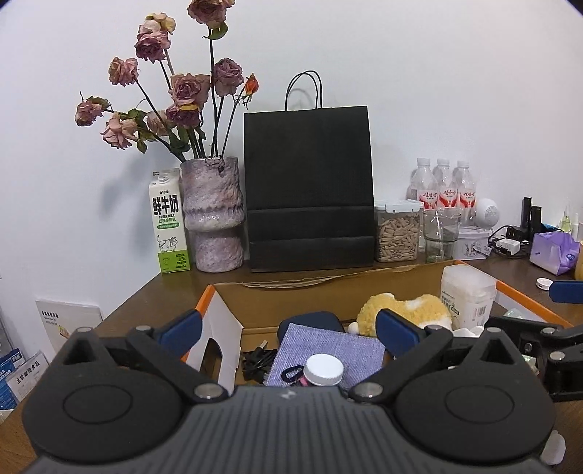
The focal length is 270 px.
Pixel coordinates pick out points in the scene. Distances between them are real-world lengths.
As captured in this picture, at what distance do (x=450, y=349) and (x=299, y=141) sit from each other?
1.646 ft

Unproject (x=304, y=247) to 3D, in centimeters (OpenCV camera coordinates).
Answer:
(2.6, 2.1, 55.6)

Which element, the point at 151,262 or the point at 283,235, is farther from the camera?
the point at 151,262

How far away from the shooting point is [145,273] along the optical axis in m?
0.710

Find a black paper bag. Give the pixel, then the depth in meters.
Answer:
(309, 189), 0.538 meters

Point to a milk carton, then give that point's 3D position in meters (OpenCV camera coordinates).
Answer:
(168, 222), at (-0.277, -0.033, 0.572)

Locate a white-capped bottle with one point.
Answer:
(323, 369)

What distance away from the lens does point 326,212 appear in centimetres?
54.4

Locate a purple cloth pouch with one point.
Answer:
(324, 350)

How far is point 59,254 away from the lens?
0.709 metres

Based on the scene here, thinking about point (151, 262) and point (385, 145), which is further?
point (151, 262)

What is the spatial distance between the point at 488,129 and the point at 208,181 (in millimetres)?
767

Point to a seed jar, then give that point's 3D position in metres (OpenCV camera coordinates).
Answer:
(397, 233), at (0.227, -0.008, 0.553)

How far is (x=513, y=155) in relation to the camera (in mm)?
603

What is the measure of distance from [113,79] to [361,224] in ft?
1.989

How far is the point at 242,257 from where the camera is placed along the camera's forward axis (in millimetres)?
617

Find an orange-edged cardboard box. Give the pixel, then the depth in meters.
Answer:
(225,328), 0.285 meters

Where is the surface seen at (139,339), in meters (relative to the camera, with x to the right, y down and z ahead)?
(-0.053, 0.036, 0.080)

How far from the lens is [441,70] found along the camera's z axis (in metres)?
0.563

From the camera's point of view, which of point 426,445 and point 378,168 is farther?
point 378,168

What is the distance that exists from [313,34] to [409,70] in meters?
0.265

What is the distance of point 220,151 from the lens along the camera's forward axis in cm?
62.1

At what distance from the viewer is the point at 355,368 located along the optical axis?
208mm
